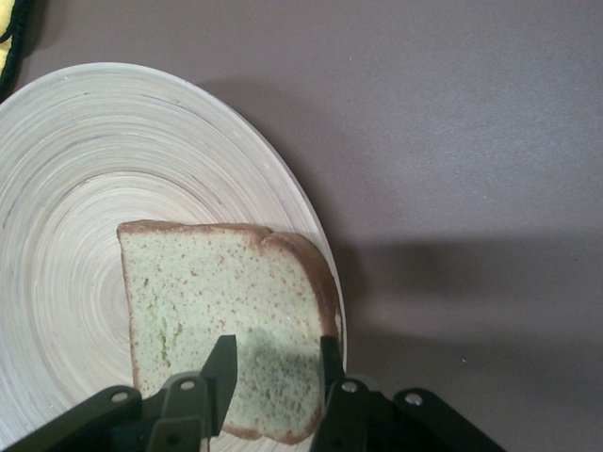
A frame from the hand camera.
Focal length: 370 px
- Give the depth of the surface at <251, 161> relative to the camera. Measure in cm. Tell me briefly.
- Estimated at 17.9 cm.
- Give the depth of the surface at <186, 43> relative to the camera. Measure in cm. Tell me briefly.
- Estimated at 23.3 cm.
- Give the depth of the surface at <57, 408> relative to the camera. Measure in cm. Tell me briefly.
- Estimated at 27.2 cm.
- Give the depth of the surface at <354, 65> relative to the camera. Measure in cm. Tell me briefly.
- Estimated at 19.1 cm.
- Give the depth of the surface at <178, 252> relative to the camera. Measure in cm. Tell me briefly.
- Estimated at 19.5 cm.
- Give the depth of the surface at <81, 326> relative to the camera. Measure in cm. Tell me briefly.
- Estimated at 26.8 cm.
